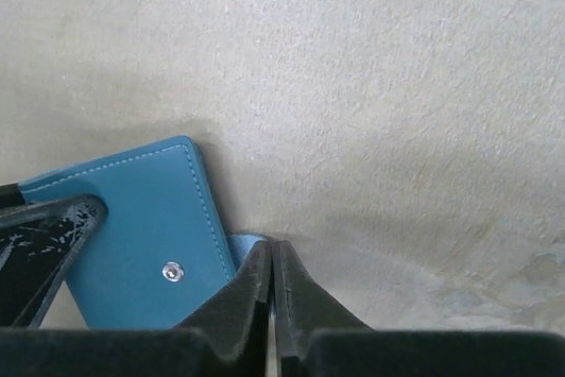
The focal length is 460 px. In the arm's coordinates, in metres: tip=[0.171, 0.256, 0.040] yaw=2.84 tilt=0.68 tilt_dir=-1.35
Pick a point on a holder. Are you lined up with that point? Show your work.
Holder: pixel (148, 227)
Where the gripper would land if lowered vertically: (304, 218)
Offset right in the picture ≈ -0.059 m
Offset up in the picture ≈ -0.006 m
Picture right, in the arm's axes = (cos(yaw), sin(yaw)) = (cos(2.84), sin(2.84)) = (-0.955, 0.297)
Picture up, in the arm's axes = (-sin(yaw), cos(yaw)) = (-0.297, -0.955)
Move = offset right × picture right + offset up × picture up = -0.059 × (-0.955, 0.297) + (-0.006) × (-0.297, -0.955) = (0.058, -0.012) m
Target = tip + move = (0.171, 0.256) + (0.058, -0.012) = (0.229, 0.244) m
Distance to move = √(0.058² + (-0.012)²) = 0.059 m
Lined up (within 0.02 m)? 0.059 ≥ 0.02, so no
